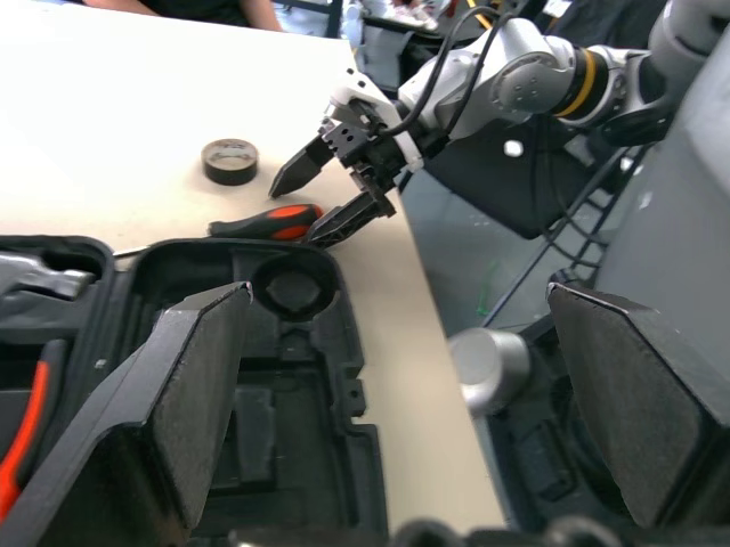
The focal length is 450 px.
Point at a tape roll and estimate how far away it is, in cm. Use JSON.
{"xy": [229, 158], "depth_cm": 40.6}
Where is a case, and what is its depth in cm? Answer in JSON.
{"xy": [298, 466], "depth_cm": 24.1}
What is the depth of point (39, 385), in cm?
22.6
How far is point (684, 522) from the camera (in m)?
0.062
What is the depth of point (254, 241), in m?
0.320
